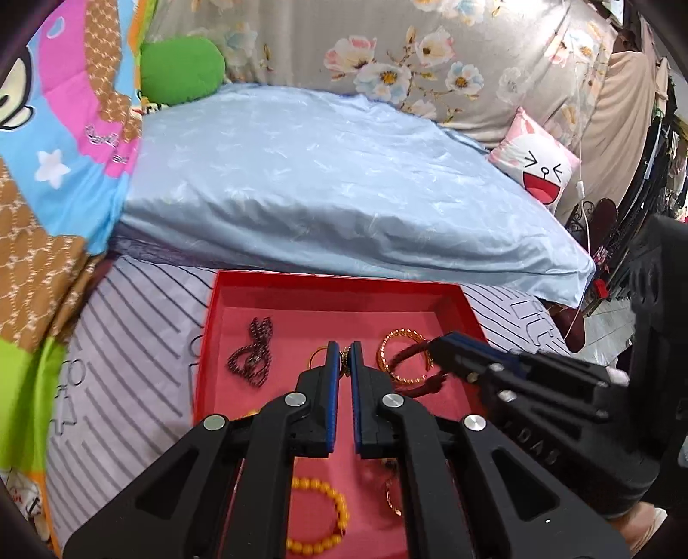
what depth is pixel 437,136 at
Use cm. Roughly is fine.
Approximately 84 centimeters.
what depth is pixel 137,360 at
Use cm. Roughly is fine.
Approximately 17 centimeters.
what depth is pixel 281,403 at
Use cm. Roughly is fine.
Approximately 7 centimeters.
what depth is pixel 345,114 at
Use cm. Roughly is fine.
Approximately 71 centimeters.
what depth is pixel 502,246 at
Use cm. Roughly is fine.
Approximately 43 centimeters.
